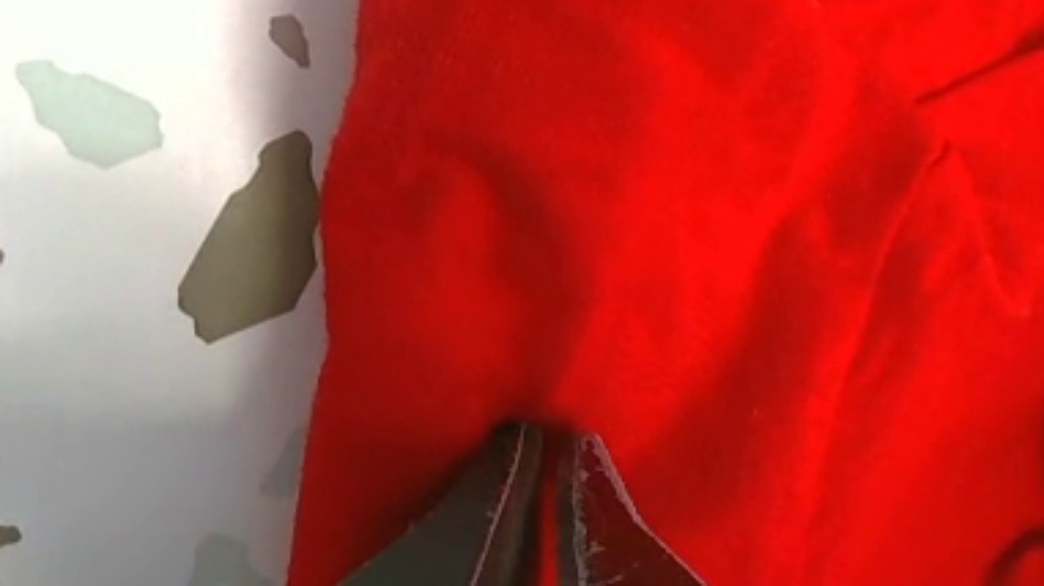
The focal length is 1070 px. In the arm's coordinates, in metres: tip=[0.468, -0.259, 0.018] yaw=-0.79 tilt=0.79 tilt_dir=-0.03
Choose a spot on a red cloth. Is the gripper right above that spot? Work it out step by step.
Red cloth: pixel (793, 151)
Spot straight below the gripper: (523, 431)
Gap right in the image ≈ 0.042 m
Gap up in the image ≈ 0.037 m
Image right, in the arm's axes = (cos(yaw), sin(yaw)) = (cos(-0.79), sin(-0.79)) = (0.704, -0.710)
Image up, in the arm's axes = (-sin(yaw), cos(yaw)) = (0.710, 0.704)
Move = gap right × image right + gap up × image up = 0.042 × (0.704, -0.710) + 0.037 × (0.710, 0.704) = (0.056, -0.004) m
New position = tip + move = (0.468, -0.259) + (0.056, -0.004) = (0.524, -0.263) m
Length of the move = √(0.056² + (-0.004)²) = 0.056 m
Lined up (within 0.02 m)? 0.056 ≥ 0.02, so no
